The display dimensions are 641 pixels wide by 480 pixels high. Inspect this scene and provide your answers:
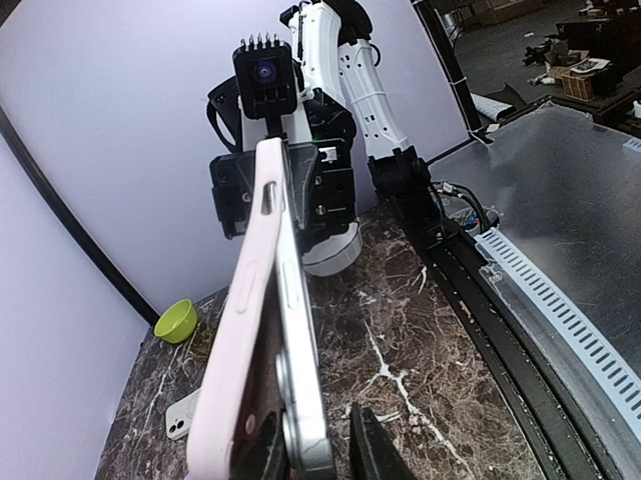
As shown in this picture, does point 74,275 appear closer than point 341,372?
No

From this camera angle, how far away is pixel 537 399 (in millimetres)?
263

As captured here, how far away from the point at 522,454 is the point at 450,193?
0.469 meters

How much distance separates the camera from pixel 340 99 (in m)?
0.369

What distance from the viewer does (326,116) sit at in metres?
0.340

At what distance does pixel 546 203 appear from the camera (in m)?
0.460

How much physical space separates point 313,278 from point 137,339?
570 millimetres

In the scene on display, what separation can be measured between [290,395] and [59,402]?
29.12 inches

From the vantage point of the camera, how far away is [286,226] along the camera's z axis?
0.367 feet

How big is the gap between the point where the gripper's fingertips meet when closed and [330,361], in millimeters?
386

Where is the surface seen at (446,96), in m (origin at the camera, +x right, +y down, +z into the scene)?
(0.314, -0.339, 0.718)

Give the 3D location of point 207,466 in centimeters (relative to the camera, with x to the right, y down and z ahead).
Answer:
(-2.3, 5.1, 6.3)

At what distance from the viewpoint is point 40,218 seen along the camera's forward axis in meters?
0.694

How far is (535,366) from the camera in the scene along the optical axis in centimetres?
29.5

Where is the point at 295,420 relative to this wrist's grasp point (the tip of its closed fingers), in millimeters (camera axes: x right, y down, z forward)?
(-6, -11, -18)

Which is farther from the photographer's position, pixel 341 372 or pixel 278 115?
pixel 341 372

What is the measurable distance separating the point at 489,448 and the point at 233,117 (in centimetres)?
38.3

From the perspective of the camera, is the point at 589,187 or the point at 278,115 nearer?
the point at 278,115

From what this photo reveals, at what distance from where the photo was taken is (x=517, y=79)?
2967 millimetres

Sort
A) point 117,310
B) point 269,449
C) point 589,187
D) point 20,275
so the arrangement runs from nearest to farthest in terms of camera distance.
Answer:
point 269,449
point 589,187
point 20,275
point 117,310

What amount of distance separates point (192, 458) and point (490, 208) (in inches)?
22.81

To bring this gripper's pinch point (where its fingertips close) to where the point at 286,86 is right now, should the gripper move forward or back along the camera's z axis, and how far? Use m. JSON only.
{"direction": "forward", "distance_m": 0.108}

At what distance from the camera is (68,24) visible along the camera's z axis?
56.4 centimetres

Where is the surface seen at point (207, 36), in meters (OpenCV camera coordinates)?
(-0.225, -0.440, 0.628)

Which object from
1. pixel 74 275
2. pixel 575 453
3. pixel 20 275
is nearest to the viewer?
pixel 575 453

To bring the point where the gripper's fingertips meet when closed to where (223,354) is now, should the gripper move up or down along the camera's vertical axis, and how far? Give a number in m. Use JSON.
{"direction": "up", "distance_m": 0.026}

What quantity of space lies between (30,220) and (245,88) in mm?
810
